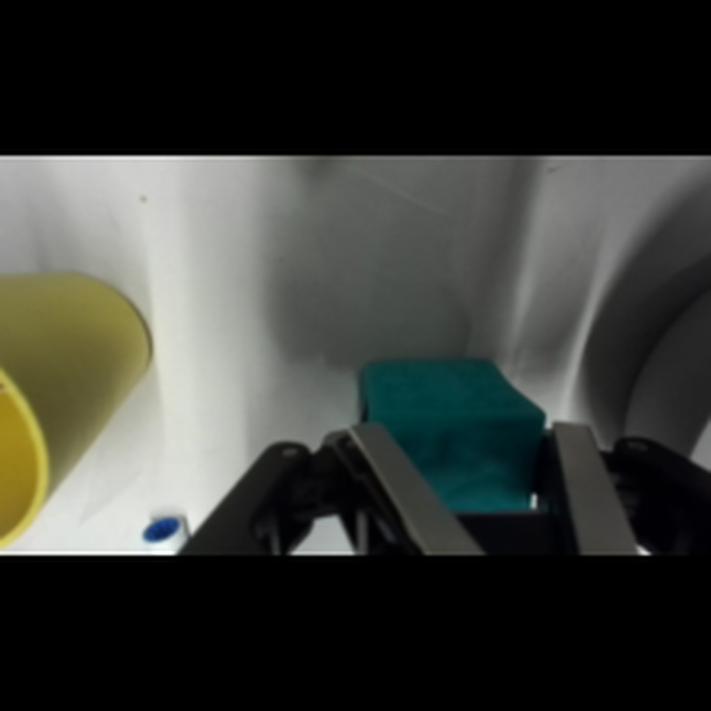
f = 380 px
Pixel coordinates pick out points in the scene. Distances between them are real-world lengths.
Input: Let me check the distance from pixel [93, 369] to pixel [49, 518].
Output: 134 millimeters
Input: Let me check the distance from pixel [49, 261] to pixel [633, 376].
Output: 257 millimeters
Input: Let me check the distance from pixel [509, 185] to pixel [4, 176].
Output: 192 millimeters
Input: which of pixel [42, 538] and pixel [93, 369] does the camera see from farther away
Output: Pixel [42, 538]
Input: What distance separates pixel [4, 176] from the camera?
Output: 144 millimeters
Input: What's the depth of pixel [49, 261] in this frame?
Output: 155 millimeters
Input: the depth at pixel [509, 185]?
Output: 149 millimeters
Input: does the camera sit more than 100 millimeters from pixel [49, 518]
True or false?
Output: True
